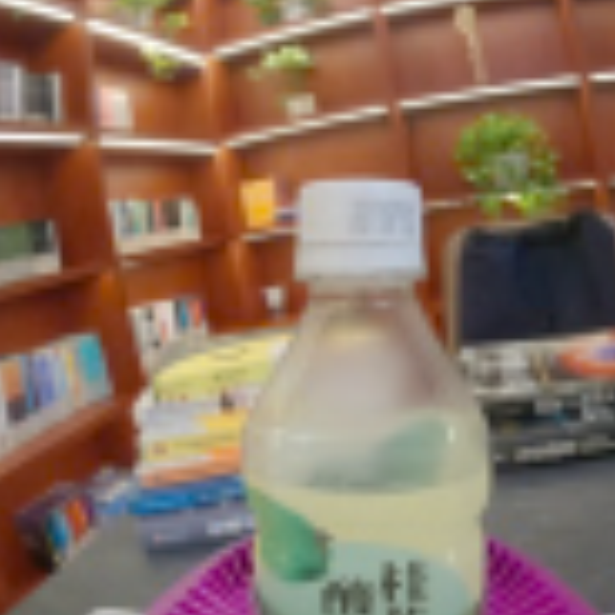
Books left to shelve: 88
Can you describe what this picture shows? A capped drink bottle stands in a bright purple basket or tray on a dark table, with stacked books and wooden bookshelves decorated with plants behind it.
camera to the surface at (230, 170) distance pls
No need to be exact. 9 ft
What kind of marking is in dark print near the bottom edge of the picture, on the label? Dark Chinese characters
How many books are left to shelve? There are 88 books left to shelve.
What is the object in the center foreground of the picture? It is a clear plastic bottle with a white cap, holding a pale yellowish liquid.
